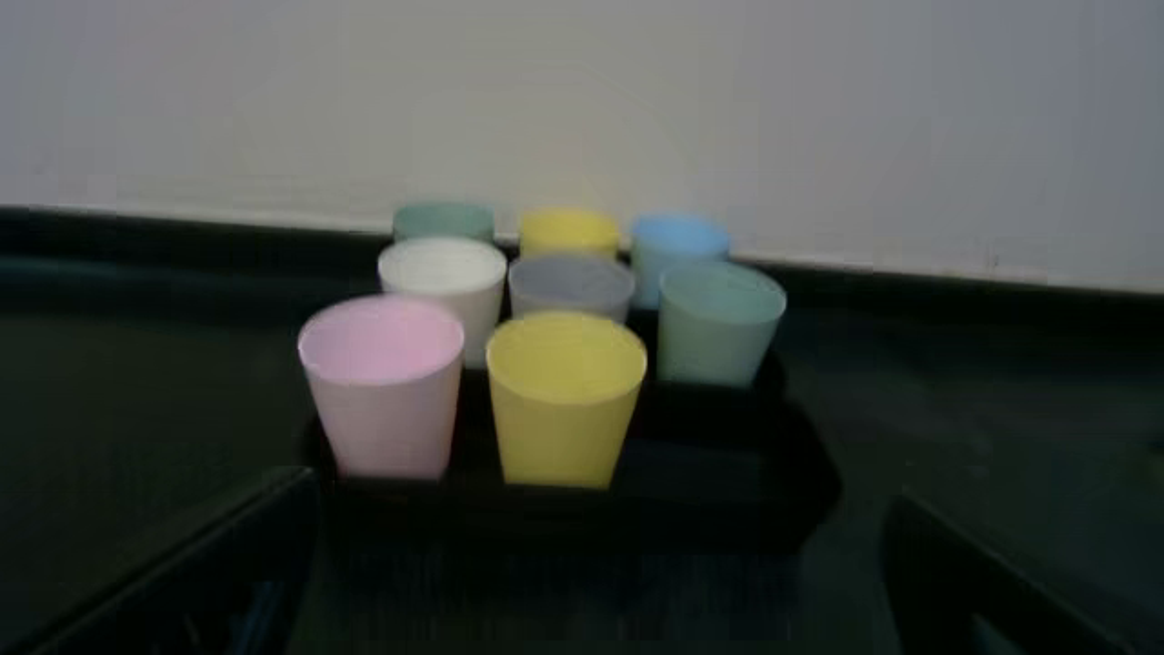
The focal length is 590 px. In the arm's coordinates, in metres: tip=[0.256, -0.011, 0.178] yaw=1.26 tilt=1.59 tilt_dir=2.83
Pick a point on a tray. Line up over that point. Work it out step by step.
Tray: at (737, 479)
Spot straight below the gripper: below the image
Gap right in the image ~ 0.096 m
Gap up in the image ~ 0.199 m
Image right, in the arm's axes = (cos(yaw), sin(yaw)) = (cos(1.26), sin(1.26)) = (0.306, 0.952)
Image up, in the arm's axes = (-sin(yaw), cos(yaw)) = (-0.952, 0.306)
Move = gap right * image right + gap up * image up = 0.096 * (0.306, 0.952) + 0.199 * (-0.952, 0.306) = (-0.160, 0.152) m
New position = tip + move = (0.256, -0.011) + (-0.160, 0.152) = (0.096, 0.141) m
Distance to move = sqrt((-0.160)**2 + 0.152**2) = 0.221 m
Already lined up (within 0.02 m)? 0.221 >= 0.02, so no
